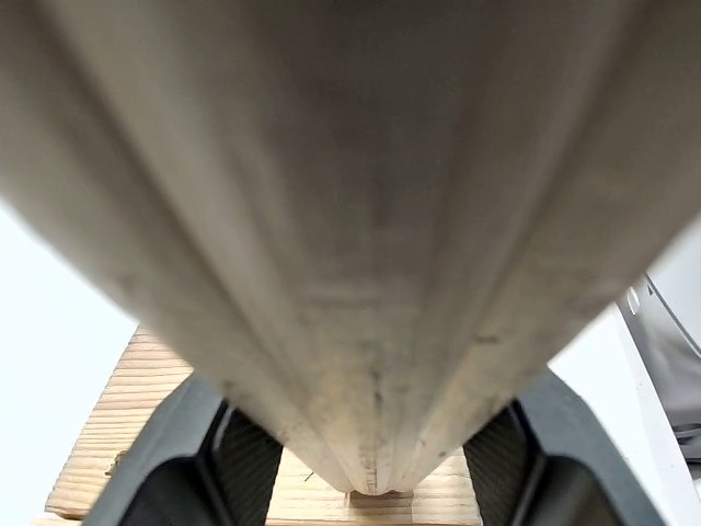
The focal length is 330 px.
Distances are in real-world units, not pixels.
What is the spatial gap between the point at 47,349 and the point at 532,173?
395 millimetres

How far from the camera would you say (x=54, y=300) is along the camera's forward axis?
329mm

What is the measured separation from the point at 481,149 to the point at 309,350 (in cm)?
3.4

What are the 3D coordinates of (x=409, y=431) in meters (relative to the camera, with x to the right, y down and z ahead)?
(0.010, 0.029, 0.065)

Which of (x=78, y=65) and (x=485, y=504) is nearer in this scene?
(x=78, y=65)

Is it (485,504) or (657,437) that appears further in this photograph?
(657,437)

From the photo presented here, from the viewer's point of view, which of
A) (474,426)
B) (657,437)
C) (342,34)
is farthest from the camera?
(657,437)

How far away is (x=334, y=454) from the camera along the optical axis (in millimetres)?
75

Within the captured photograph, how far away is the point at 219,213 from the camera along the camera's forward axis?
3.7 cm

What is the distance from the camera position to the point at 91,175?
3.5 centimetres

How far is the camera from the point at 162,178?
35 millimetres

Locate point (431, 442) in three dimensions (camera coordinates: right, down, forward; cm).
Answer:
(1.5, 3.3, 6.9)

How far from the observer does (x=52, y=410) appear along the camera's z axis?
24.9cm

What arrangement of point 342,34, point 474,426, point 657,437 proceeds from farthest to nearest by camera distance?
1. point 657,437
2. point 474,426
3. point 342,34

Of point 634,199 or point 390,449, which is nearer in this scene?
point 634,199

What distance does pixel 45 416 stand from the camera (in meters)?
0.25

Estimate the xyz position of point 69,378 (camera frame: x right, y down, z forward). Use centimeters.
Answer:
(-23.4, 7.6, 26.7)

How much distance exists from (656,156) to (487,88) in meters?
0.02

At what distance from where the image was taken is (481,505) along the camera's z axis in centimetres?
6.9

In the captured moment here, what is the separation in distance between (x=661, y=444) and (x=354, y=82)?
0.843 ft

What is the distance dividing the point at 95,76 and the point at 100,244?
0.059 ft

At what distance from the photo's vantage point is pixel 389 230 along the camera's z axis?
0.04 meters

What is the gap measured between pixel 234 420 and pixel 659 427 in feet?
0.81
